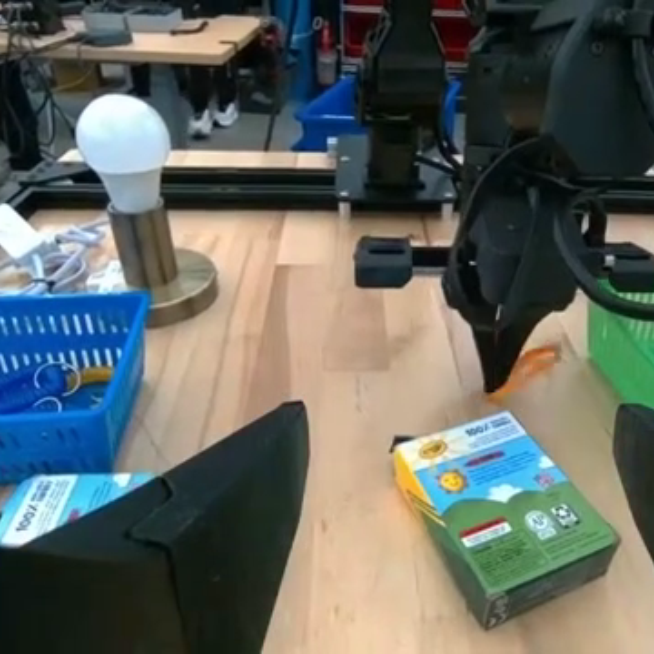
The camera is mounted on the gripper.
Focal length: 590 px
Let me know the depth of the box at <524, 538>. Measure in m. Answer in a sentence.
In camera coordinates, the box at <524, 538> has a depth of 0.268 metres.
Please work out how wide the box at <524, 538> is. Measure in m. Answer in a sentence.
To grasp the box at <524, 538>, the gripper must open about 0.073 metres.
